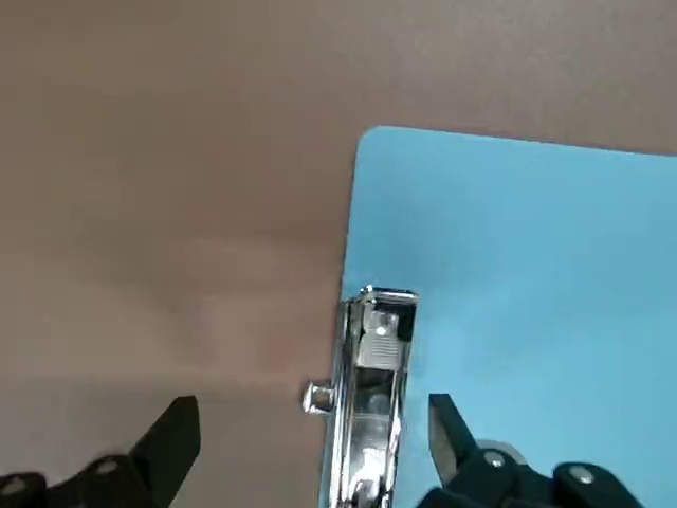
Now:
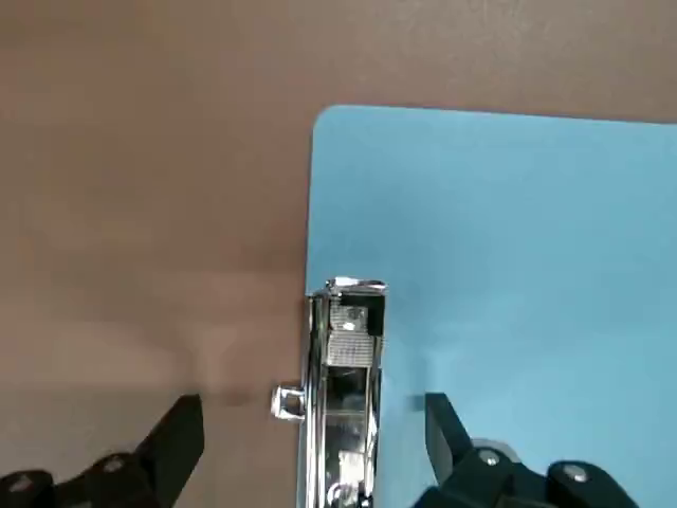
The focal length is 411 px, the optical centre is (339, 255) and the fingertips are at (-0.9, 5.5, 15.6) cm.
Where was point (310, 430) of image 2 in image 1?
[338, 425]
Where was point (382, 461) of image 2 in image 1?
[403, 458]
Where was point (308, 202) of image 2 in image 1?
[348, 214]
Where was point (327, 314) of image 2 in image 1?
[360, 319]
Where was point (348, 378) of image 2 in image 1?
[376, 378]
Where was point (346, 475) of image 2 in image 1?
[369, 470]
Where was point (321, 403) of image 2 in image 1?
[349, 401]
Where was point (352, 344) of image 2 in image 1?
[382, 348]
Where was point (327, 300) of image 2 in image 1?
[361, 305]
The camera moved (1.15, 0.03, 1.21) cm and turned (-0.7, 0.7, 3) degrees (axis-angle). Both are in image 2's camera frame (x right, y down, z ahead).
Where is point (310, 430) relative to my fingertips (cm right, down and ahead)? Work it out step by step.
Same point in image 1: (338, 425)
Lens distortion: small
With the camera's turn undone = (338, 425) rotated by (0.7, -0.7, -3) degrees = (342, 419)
Parallax in x = 342 - 310 = 32 px
Pixels from centre = 342 - 339 = 3 px
Depth = (focal length * move right - pixels from centre * move ahead) / parallax = (411 * 1.15 - 3 * 1.21) / 32 = (472.65 - 3.63) / 32 = 469.02 / 32 = 14.7 cm
Right of the camera = (x - centre x) * depth / focal length = (310 - 339) * 14.7 / 411 = -1.0 cm
Down from the camera = (y - centre y) * depth / focal length = (430 - 255) * 14.7 / 411 = 6.3 cm
Offset = (right, down, depth) - fingertips = (-1.0, 6.3, 14.7) - (-0.9, 5.5, 15.6) = (-0.1, 0.8, -0.9) cm
Between the fingers? yes
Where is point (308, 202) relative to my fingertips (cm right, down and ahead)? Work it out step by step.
Same point in image 1: (348, 214)
Lens distortion: small
With the camera's turn undone = (348, 214) rotated by (0.7, -0.7, -3) degrees = (341, 209)
Parallax in x = 341 - 308 = 33 px
Pixels from centre = 341 - 339 = 2 px
Depth = (focal length * move right - pixels from centre * move ahead) / parallax = (411 * 1.15 - 2 * 1.21) / 33 = (472.65 - 2.42) / 33 = 470.23 / 33 = 14.2 cm
Right of the camera = (x - centre x) * depth / focal length = (308 - 339) * 14.2 / 411 = -1.1 cm
Down from the camera = (y - centre y) * depth / focal length = (202 - 255) * 14.2 / 411 = -1.8 cm
Offset = (right, down, depth) - fingertips = (-1.1, -1.8, 14.2) - (-0.9, 5.5, 15.6) = (-0.2, -7.3, -1.4) cm
Between the fingers? no
